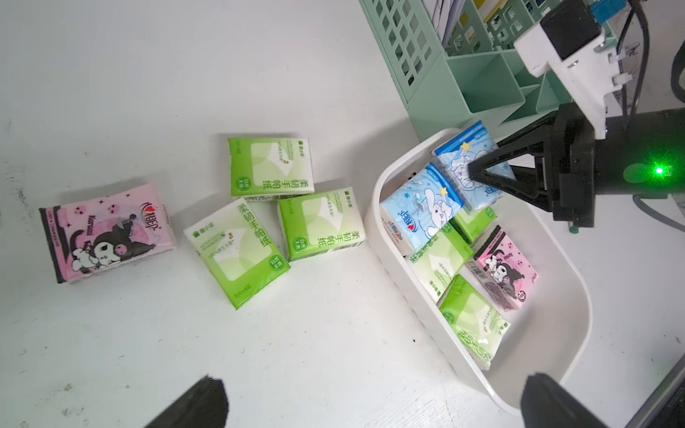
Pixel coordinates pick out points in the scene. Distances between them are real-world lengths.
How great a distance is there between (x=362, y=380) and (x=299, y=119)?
258mm

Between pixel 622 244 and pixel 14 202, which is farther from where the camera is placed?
pixel 622 244

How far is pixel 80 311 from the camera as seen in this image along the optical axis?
0.864ft

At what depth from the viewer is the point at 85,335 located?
0.851 ft

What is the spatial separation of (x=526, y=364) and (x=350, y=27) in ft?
1.414

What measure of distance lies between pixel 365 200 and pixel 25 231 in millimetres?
279

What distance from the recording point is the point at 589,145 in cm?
21.0

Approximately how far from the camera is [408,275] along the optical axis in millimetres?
265

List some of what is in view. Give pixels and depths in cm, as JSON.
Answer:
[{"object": "table", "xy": [127, 57], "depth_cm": 32.9}]

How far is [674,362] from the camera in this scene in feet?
1.289

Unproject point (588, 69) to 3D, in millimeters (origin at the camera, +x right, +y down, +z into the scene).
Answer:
(168, -92, 197)

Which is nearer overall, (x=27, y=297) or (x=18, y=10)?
(x=27, y=297)

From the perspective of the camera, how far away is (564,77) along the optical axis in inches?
8.03

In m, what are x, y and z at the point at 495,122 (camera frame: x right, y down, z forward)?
(0.177, -0.099, 0.344)

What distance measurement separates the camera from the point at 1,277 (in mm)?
259

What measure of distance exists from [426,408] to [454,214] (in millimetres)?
179

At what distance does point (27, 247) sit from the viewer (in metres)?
0.268

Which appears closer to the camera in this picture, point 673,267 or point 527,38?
point 527,38
